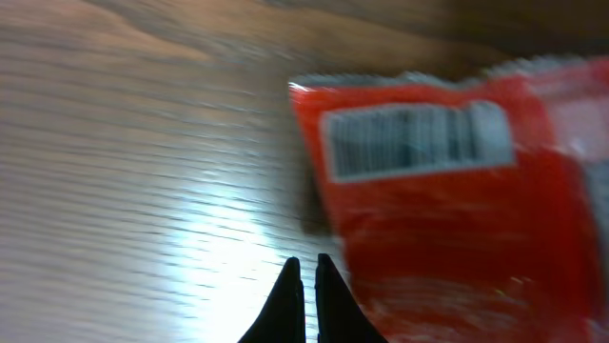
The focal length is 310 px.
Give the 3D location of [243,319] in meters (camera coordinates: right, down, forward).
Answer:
(-0.023, 0.059, 0.121)

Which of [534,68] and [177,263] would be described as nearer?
[534,68]

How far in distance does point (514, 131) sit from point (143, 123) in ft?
0.40

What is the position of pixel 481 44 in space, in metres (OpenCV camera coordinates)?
(0.057, -0.040, 0.096)

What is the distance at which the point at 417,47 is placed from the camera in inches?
3.85

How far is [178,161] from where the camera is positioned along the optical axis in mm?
111

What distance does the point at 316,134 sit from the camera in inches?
3.97

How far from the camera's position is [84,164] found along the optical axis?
11.4cm

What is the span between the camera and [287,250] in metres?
0.11

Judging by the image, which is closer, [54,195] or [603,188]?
[603,188]

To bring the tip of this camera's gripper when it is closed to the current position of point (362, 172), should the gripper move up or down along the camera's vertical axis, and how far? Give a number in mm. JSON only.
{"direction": "up", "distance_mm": 34}

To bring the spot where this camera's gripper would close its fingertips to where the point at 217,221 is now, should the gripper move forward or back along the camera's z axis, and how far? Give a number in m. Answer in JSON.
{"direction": "forward", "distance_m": 0.019}

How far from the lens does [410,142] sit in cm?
9.0

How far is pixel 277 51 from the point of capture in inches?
3.99

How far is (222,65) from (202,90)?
0.43 inches

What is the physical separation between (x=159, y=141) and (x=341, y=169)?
66 mm

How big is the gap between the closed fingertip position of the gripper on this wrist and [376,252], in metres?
0.03

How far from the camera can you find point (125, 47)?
0.344 ft

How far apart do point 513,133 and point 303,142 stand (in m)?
0.06

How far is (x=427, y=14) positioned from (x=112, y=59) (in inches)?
4.17

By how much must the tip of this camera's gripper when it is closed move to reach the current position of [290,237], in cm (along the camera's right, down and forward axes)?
(-0.4, -1.0, 1.8)

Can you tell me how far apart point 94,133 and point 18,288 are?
0.08 meters

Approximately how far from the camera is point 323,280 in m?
0.08

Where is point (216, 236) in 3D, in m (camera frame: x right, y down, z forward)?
(-0.032, 0.025, 0.115)

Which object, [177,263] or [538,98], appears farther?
[177,263]
